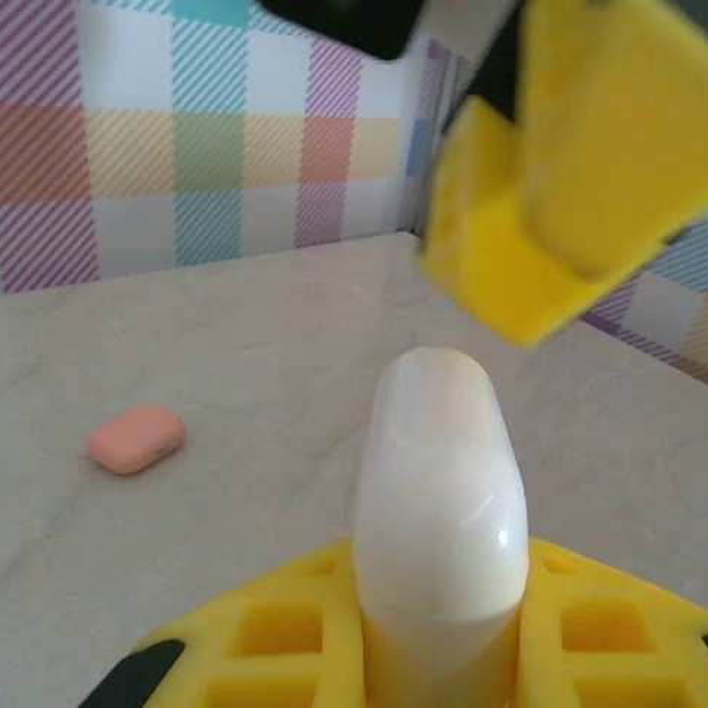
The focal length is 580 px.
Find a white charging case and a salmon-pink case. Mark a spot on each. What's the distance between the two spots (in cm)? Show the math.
White charging case: pixel (441, 502), depth ≈ 6.2 cm
Salmon-pink case: pixel (137, 438), depth ≈ 39.0 cm
Difference across the image ≈ 20.6 cm
Depth difference = 39.0 - 6.2 = 32.8 cm
Total distance = sqrt(difference across the image^2 + depth difference^2) = sqrt(20.6^2 + 32.8^2) = 38.7 cm
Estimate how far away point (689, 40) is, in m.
0.07
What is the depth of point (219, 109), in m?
0.64
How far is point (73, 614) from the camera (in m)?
0.30
